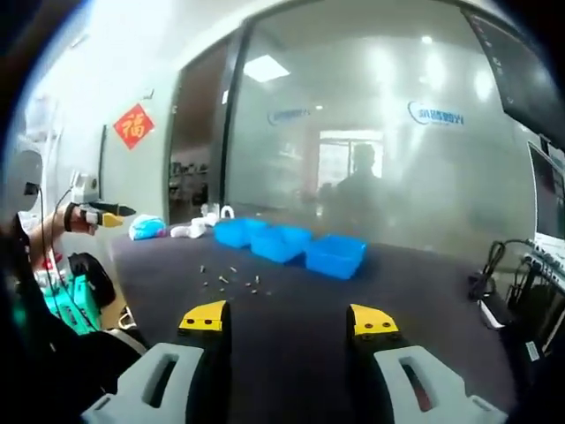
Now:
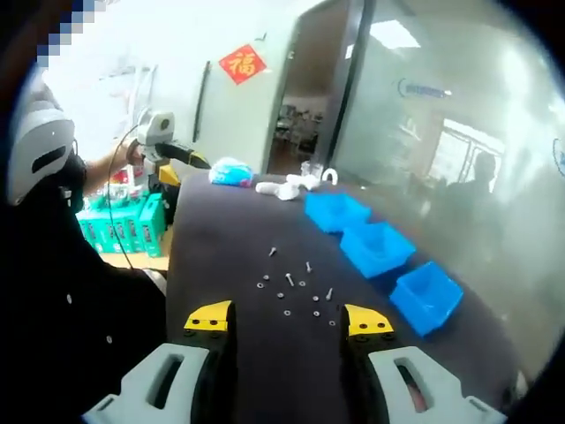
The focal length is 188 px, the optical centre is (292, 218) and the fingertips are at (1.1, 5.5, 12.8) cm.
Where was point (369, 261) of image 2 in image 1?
[280, 251]
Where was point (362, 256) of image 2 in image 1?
[273, 250]
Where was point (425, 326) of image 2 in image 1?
[347, 271]
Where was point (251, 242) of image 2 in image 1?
[183, 267]
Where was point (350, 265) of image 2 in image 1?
[267, 260]
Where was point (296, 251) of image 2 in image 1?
[220, 264]
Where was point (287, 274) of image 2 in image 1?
[220, 277]
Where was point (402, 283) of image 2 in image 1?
[311, 252]
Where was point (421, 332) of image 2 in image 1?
[345, 276]
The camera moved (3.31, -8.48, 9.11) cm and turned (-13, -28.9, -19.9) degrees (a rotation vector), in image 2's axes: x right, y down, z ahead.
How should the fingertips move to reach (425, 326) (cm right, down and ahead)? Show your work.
Match in image 1: (347, 271)
Lens distortion: too large to triangulate
Estimated depth ≈ 21.3 cm
Right of the camera ≈ 22.0 cm
Down from the camera ≈ 17.9 cm
From the fingertips = (right, down, depth) − fingertips = (22.0, 17.9, 21.3) − (1.1, 5.5, 12.8) = (20.9, 12.4, 8.5) cm
Between the fingers? no
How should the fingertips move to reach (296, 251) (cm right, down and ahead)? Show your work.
Match in image 1: (220, 264)
Lens distortion: small
Corrected for the turn = (220, 264) rotated by (13, 28.9, 19.9) degrees = (314, 210)
Shift in y = 210 − 251 = -41 px
Pixels from centre = 210 − 218 = -8 px
Depth = (focal length × move down − pixels from centre × move ahead) ÷ shift = (188 × (-8.48) − (-8) × 9.11) ÷ (-41) = (-1594.24 − (-72.88)) ÷ (-41) = -1521.36 ÷ (-41) = 37.1 cm
Right of the camera ≈ 0.6 cm
Down from the camera ≈ 6.6 cm
From the fingertips = (right, down, depth) − fingertips = (0.6, 6.6, 37.1) − (1.1, 5.5, 12.8) = (-0.5, 1.1, 24.3) cm
Between the fingers? no
